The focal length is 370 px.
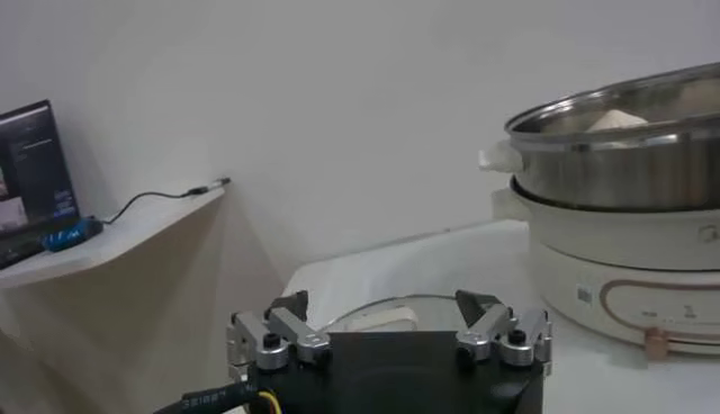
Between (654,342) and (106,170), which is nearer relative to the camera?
(654,342)

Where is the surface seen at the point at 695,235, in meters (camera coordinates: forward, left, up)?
(0.285, -0.261, -0.017)

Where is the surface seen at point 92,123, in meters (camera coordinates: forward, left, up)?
(0.773, 0.562, 0.189)

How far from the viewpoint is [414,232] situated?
0.772 metres

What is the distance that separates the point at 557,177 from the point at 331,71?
0.477m

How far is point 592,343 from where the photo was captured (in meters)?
0.371

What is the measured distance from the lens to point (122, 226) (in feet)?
1.952

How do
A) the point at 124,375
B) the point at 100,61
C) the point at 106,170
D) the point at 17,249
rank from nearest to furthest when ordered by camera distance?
the point at 17,249
the point at 100,61
the point at 106,170
the point at 124,375

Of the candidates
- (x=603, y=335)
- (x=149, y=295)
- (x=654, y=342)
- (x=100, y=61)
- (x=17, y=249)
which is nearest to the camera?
(x=654, y=342)

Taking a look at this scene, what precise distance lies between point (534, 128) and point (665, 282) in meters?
0.248

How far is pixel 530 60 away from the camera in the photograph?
65.0cm

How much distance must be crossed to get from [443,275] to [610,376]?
0.944ft

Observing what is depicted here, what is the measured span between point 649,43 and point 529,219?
469 mm

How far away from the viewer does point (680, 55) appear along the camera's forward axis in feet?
2.037

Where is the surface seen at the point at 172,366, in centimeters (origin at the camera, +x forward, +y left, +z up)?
(95.1, 48.4, -39.4)

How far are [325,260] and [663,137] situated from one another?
2.024ft

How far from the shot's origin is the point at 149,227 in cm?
55.0

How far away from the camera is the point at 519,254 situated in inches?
23.36

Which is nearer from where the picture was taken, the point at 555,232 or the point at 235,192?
the point at 555,232

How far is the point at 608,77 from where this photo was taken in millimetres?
645

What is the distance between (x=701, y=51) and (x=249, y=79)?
78.7 centimetres

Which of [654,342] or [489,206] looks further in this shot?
[489,206]

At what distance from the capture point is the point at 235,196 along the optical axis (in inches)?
31.11
